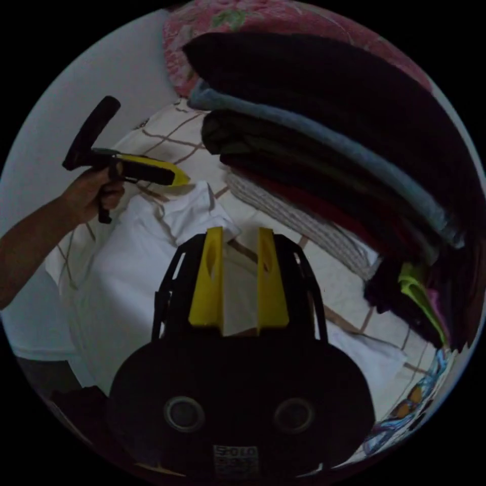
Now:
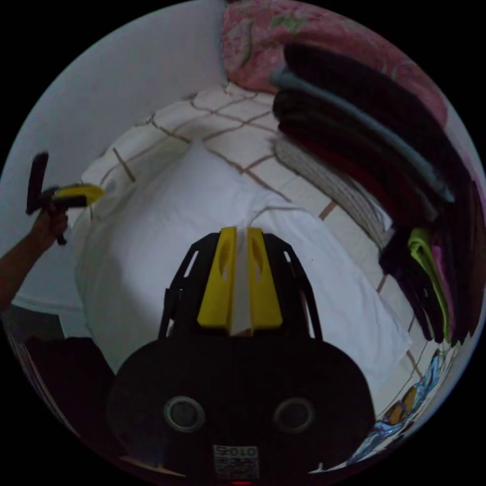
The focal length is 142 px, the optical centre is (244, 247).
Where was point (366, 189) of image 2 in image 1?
[342, 226]
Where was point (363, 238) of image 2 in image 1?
[343, 274]
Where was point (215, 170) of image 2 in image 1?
[166, 226]
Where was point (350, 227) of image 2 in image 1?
[327, 265]
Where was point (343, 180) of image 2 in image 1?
[312, 216]
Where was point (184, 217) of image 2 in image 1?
[147, 288]
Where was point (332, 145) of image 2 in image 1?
[289, 179]
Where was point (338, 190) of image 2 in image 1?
[307, 228]
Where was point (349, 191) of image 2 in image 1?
[321, 228]
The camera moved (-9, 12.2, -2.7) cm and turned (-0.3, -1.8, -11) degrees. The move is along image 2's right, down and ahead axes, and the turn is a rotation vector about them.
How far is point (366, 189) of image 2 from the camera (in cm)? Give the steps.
In image 1: (342, 226)
Lens distortion: too large to triangulate
Depth: about 22.6 cm
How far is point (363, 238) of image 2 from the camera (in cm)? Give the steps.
In image 1: (343, 274)
Lens distortion: too large to triangulate
Depth: about 28.9 cm
